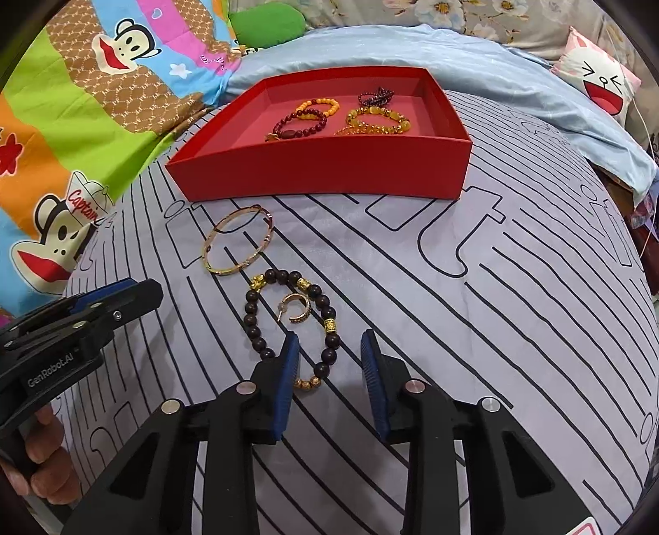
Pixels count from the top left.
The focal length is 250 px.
For this image, determine the depth of point [500, 394]. [metres] -> 0.099
how far point [310, 227] from point [500, 394]
[metres] -> 0.157
is the camera less than 0.1 m away from point [310, 227] -> No.
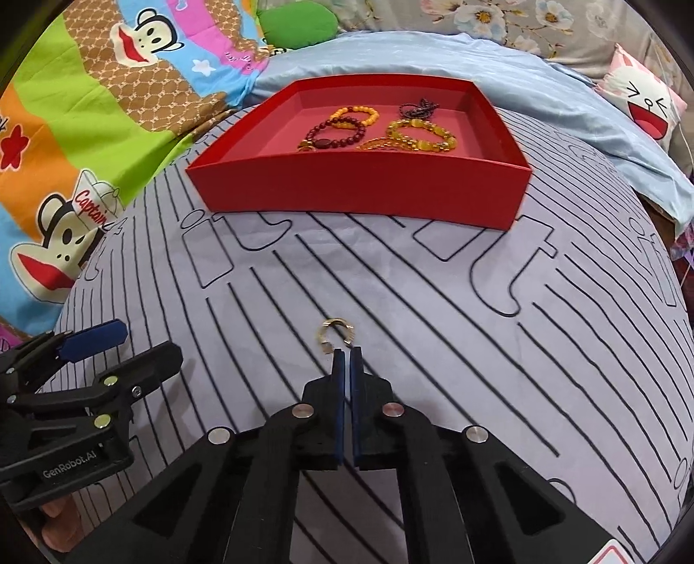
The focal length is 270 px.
For this image, determine the depth of point [318, 417]. [metres] -> 0.075
how far point [145, 302] from point [521, 467]
[metres] -> 0.241
is the camera less than 0.12 m away from point [561, 158] -> No.
